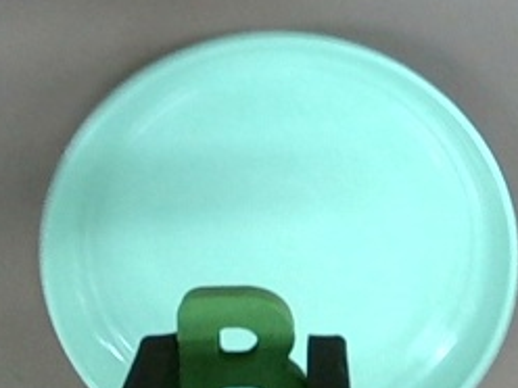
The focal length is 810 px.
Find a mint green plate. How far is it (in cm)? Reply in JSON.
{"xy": [297, 165], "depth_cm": 34.5}
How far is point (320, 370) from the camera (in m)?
0.140
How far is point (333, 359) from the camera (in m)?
0.145
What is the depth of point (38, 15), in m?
0.337
